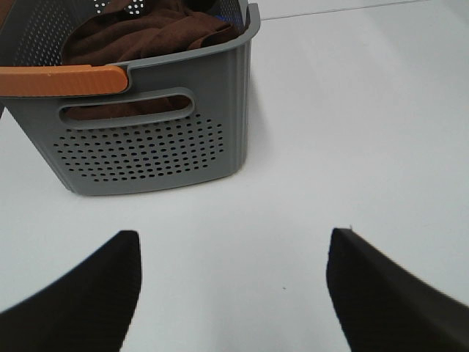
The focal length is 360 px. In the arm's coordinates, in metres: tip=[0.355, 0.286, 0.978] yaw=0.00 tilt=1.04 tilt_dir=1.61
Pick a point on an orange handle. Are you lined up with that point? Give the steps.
Orange handle: pixel (62, 78)
Going straight down, the gripper lands: below the picture
Offset right in the picture ≈ -0.137 m
Offset up in the picture ≈ 0.181 m
Picture right, in the arm's axes = (cos(yaw), sin(yaw)) = (cos(0.00), sin(0.00)) = (1.000, 0.000)
Picture up, in the arm's axes = (-sin(yaw), cos(yaw)) = (0.000, 1.000)
Move = offset right × picture right + offset up × picture up = -0.137 × (1.000, 0.000) + 0.181 × (0.000, 1.000) = (-0.137, 0.181) m
New position = tip + move = (0.355, 0.286) + (-0.137, 0.181) = (0.218, 0.467) m
Distance to move = √((-0.137)² + 0.181²) = 0.227 m
Lined up (within 0.02 m)? 0.227 ≥ 0.02, so no
